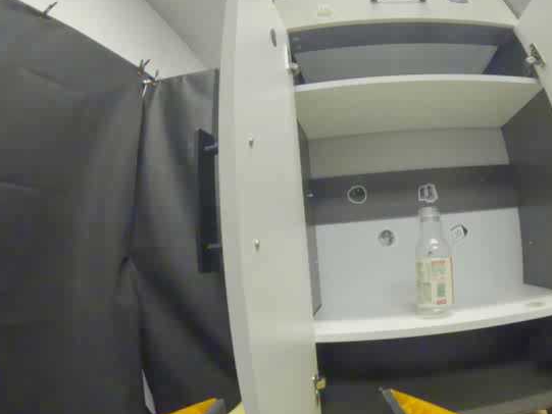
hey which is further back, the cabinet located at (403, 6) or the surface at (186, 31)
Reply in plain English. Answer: Comparing the cabinet located at (403, 6) with the surface at (186, 31), the object at greater depth is the surface at (186, 31).
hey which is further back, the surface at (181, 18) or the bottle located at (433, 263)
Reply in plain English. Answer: Comparing the surface at (181, 18) with the bottle located at (433, 263), the object at greater depth is the surface at (181, 18).
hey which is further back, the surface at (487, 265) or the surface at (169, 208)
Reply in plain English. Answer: Comparing the surface at (487, 265) with the surface at (169, 208), the object at greater depth is the surface at (169, 208).
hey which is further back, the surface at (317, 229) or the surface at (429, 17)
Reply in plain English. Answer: Comparing the surface at (317, 229) with the surface at (429, 17), the object at greater depth is the surface at (317, 229).
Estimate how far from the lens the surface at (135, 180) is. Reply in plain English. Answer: The surface at (135, 180) is at a depth of 1148 mm.
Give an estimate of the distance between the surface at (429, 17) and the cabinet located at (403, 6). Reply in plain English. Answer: The distance from the surface at (429, 17) to the cabinet located at (403, 6) is 60 mm.
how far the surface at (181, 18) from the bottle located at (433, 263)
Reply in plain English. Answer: Between the surface at (181, 18) and the bottle located at (433, 263), the distance is 2838 mm.
